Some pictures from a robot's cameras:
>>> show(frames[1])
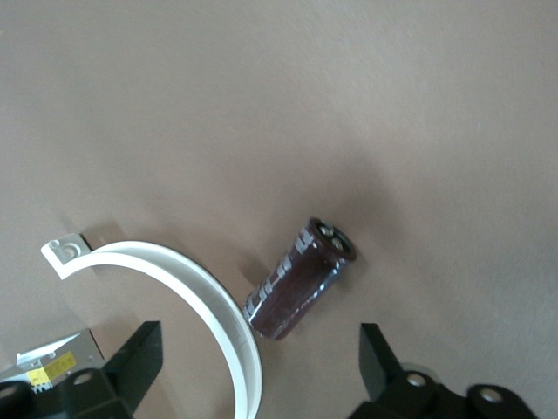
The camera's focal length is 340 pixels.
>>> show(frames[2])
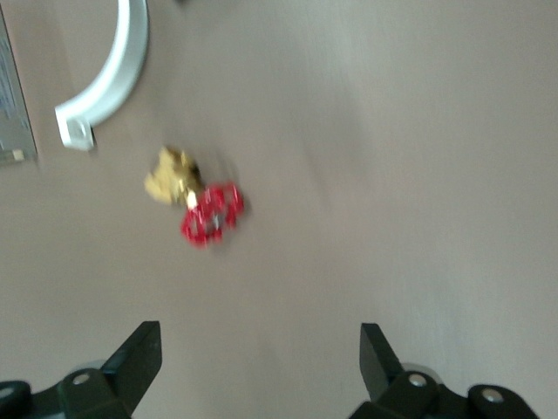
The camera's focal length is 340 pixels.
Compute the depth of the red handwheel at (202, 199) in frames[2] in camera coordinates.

roughly 223 mm

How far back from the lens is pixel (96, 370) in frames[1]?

roughly 110 mm

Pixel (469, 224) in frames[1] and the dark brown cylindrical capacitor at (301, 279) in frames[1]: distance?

roughly 82 mm

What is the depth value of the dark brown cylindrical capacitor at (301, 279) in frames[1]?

roughly 159 mm

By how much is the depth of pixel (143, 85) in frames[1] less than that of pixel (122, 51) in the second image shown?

45 mm

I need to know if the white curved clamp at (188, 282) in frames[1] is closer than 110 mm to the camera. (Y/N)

N

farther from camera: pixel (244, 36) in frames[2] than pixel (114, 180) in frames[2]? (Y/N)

N

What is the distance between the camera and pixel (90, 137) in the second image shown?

roughly 276 mm

